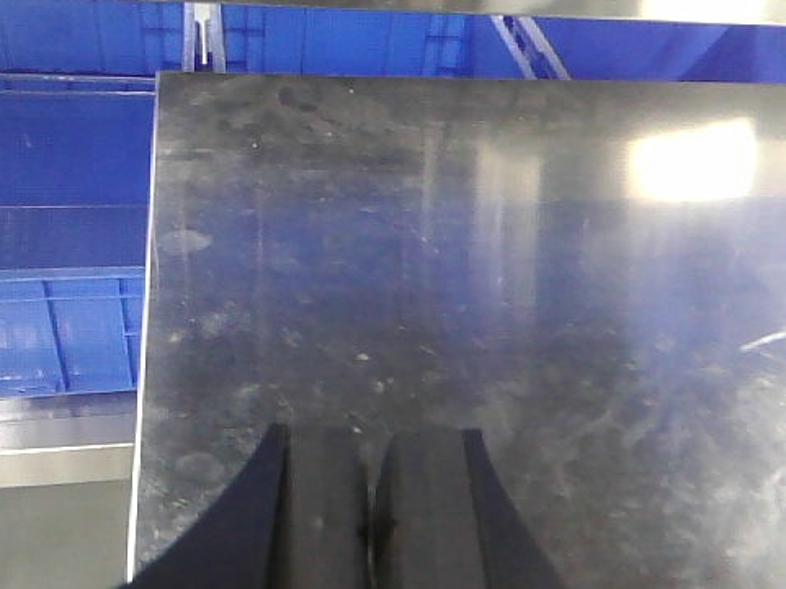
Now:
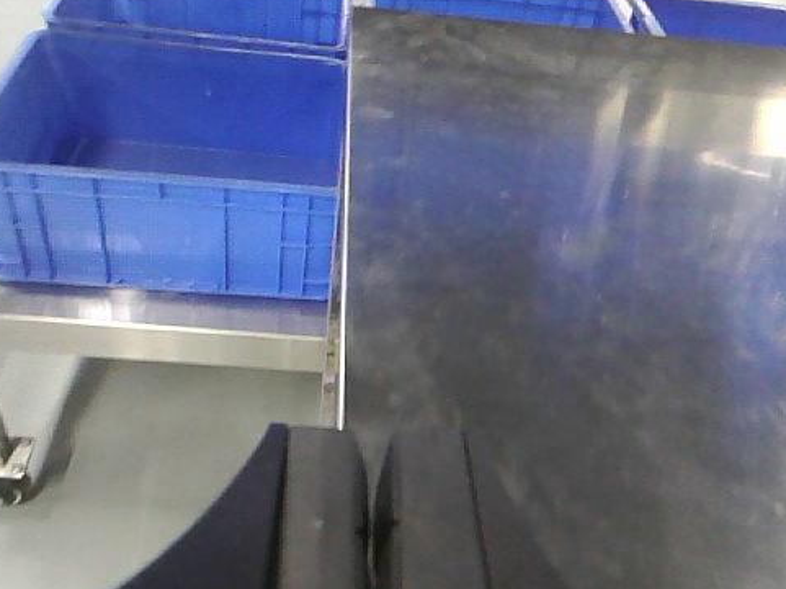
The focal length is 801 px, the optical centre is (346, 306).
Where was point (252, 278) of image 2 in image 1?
[97, 374]
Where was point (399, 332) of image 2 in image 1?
out of view
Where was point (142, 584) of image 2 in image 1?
on the gripper
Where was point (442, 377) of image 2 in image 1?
out of view
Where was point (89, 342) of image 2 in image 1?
out of view
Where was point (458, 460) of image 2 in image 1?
on the gripper
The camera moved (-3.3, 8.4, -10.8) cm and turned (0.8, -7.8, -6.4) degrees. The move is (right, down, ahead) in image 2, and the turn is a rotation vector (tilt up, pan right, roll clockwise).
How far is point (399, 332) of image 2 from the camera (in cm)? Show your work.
Match in image 1: out of view, so can't triangulate
Depth ≈ 34.7 cm
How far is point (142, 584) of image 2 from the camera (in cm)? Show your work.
Match in image 1: it moves with the camera, so can't triangulate
Depth ≈ 7.8 cm
